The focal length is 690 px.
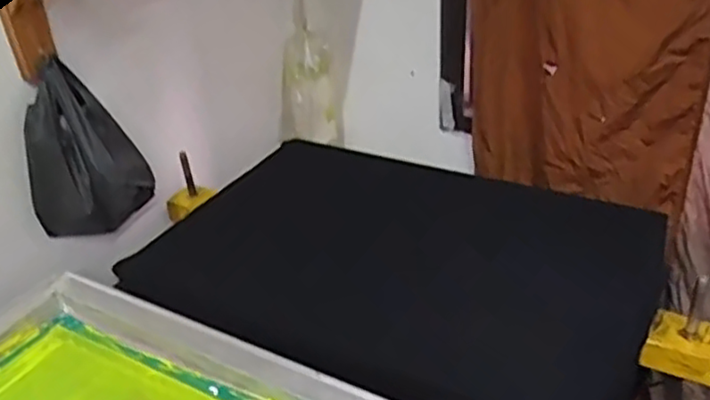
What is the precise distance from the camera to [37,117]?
89.2cm

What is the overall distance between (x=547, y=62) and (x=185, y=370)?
0.723 meters

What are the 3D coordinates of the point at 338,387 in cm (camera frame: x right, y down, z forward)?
(-1.6, 18.3, 67.2)

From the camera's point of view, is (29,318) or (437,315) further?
(437,315)

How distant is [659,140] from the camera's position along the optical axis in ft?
3.467

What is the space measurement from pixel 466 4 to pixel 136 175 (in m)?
0.609

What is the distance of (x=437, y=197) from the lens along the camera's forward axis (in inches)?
39.80

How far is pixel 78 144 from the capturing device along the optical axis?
0.912m

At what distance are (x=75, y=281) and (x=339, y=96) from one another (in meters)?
0.708

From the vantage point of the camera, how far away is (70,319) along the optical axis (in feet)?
2.726

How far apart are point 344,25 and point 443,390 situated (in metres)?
0.709

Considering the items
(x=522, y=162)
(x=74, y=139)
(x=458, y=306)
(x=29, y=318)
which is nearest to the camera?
(x=29, y=318)

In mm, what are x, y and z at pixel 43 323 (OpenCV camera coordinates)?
(-370, 147, 827)

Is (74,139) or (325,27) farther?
(325,27)

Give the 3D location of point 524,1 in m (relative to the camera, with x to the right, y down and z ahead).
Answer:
(0.263, -0.308, 1.064)

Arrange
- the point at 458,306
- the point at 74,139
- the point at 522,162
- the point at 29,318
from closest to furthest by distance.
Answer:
the point at 29,318 < the point at 74,139 < the point at 458,306 < the point at 522,162

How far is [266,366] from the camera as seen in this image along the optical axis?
0.696m

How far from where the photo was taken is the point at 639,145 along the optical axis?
1.087 m

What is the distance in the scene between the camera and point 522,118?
1187 mm

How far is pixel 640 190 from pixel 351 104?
0.591 metres

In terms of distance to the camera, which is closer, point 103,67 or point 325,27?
point 103,67

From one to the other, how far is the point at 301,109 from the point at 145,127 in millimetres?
374

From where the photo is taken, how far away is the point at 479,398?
1.013 meters
